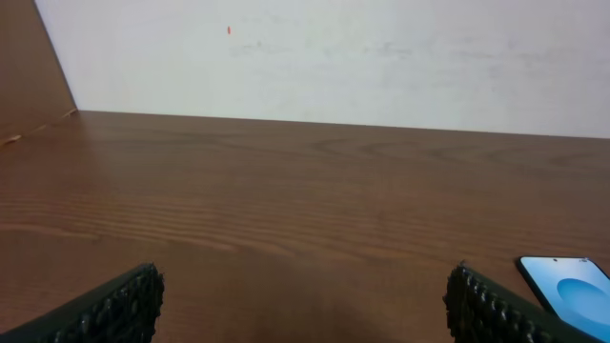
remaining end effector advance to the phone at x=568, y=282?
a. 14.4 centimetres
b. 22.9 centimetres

a

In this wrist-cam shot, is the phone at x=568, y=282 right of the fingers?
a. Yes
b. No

a

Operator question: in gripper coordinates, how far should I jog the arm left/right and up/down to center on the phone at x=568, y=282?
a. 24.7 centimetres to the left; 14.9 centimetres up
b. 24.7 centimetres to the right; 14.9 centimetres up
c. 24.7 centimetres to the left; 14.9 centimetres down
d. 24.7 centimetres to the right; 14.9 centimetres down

d

